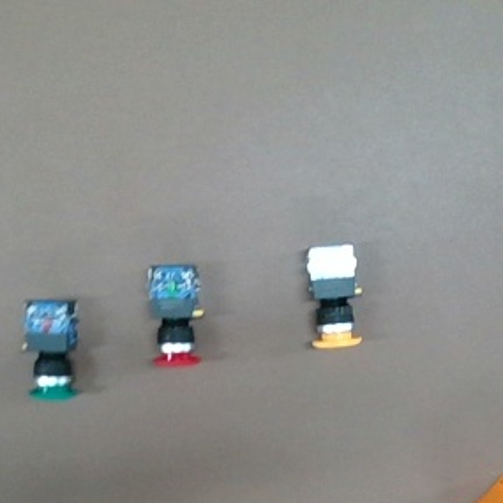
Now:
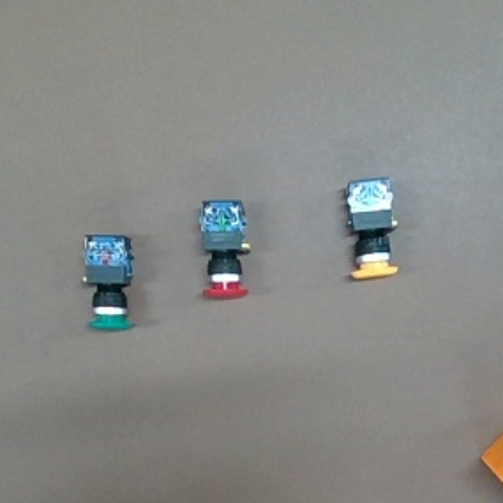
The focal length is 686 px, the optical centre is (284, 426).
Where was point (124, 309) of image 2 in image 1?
[68, 377]
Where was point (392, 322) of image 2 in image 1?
[357, 391]
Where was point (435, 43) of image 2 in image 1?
[403, 96]
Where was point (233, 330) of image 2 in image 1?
[187, 399]
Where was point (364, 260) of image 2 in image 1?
[325, 330]
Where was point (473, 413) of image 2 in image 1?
[442, 486]
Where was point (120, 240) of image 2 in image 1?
[63, 306]
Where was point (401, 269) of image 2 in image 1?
[365, 337]
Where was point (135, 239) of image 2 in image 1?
[80, 301]
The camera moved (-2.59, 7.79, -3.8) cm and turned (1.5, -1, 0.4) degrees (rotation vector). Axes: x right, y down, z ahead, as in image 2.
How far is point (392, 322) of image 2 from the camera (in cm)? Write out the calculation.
Match in image 1: (357, 391)
Lens distortion: small
Without the rotation = (357, 391) rotated by (-1.5, 1, -0.4) degrees = (369, 408)
Disparity in y = 408 - 322 = 86 px
Pixels from centre = 408 - 426 = -18 px
Depth = (focal length · move down - pixels from centre · move ahead) / disparity = (686 · 7.79 - (-18) · (-3.8)) / 86 = (5343.94 - 68.4) / 86 = 5275.54 / 86 = 61.3 cm
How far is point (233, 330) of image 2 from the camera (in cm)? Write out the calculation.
Match in image 1: (187, 399)
Lens distortion: small
Without the rotation = (187, 399) rotated by (-1.5, 1, -0.4) degrees = (199, 418)
Disparity in y = 418 - 330 = 88 px
Pixels from centre = 418 - 426 = -8 px
Depth = (focal length · move down - pixels from centre · move ahead) / disparity = (686 · 7.79 - (-8) · (-3.8)) / 88 = (5343.94 - 30.4) / 88 = 5313.54 / 88 = 60.4 cm
